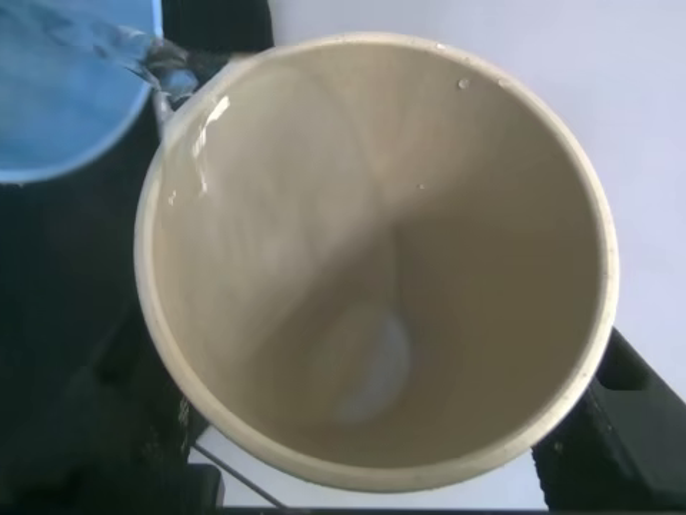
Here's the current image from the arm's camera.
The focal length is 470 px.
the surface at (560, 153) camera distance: 8 centimeters
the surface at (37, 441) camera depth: 6 centimeters
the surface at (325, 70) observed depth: 9 centimeters
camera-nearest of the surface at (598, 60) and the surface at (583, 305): the surface at (583, 305)
